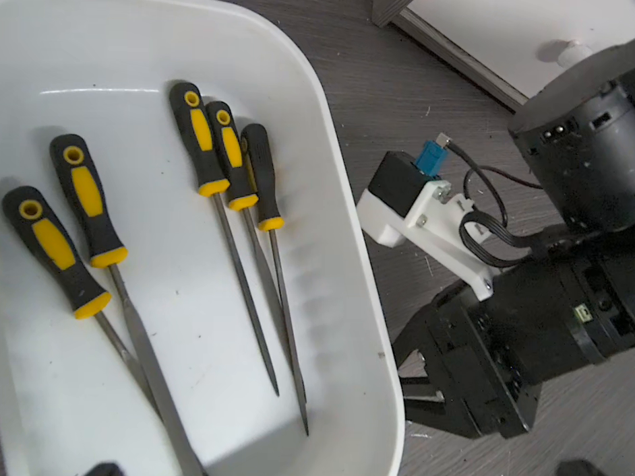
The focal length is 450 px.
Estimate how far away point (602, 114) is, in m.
0.165
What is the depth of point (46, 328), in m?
0.200
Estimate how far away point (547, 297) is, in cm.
20.8
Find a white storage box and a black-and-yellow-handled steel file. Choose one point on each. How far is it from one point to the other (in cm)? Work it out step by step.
White storage box: at (63, 54), depth ≈ 20.8 cm
Black-and-yellow-handled steel file: at (72, 160), depth ≈ 21.5 cm
Offset in the image plane ≈ 4.5 cm
Depth offset = 21.5 - 20.8 = 0.7 cm
Distance = sqrt(offset in the image plane^2 + depth offset^2) = sqrt(4.5^2 + 0.7^2) = 4.6 cm
